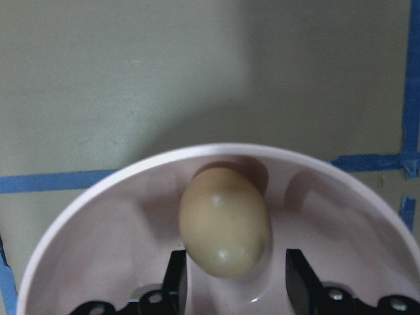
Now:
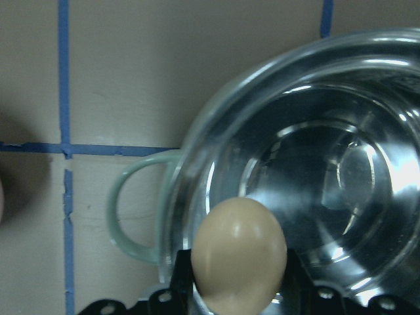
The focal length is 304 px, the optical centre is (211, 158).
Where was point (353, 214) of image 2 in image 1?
out of view
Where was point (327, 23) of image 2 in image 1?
out of view
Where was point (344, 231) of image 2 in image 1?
out of view
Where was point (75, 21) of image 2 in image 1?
out of view
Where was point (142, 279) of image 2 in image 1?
out of view
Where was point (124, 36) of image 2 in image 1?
out of view
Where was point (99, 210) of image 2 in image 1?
out of view
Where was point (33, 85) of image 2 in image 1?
[364, 49]
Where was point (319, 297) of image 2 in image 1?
on the gripper
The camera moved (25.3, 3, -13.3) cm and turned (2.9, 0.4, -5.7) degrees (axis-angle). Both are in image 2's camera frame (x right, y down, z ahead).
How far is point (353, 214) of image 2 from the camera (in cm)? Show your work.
In image 1: out of view, so can't triangulate
Depth by eye ≈ 27.7 cm
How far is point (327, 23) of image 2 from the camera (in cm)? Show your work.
In image 1: out of view, so can't triangulate
Depth by eye ≈ 28.2 cm
